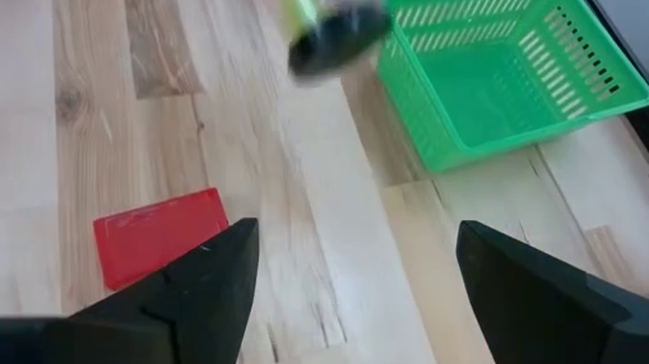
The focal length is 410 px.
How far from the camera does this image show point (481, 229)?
9.9 centimetres

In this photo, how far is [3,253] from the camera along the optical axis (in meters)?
0.201

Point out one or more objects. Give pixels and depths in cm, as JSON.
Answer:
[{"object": "red block", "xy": [161, 234], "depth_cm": 20.5}]

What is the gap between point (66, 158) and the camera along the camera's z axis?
0.225 meters

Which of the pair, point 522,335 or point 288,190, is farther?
point 288,190

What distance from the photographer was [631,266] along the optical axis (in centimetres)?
27.4

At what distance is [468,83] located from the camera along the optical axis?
0.999 feet

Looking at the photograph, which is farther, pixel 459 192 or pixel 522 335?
pixel 459 192

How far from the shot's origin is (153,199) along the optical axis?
0.227m

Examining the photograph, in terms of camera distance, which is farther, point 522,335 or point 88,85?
point 88,85

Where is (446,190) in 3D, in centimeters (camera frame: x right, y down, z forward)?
(7.9, 0.5, 26.8)

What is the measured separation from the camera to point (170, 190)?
23.0 centimetres

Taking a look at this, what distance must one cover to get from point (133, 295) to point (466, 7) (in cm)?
28.0

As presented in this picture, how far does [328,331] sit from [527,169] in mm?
177

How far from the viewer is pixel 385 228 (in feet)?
0.816

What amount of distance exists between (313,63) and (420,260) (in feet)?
0.471

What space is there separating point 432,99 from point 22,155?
0.224 m

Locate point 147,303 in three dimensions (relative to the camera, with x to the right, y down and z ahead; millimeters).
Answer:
(-27, 19, 64)
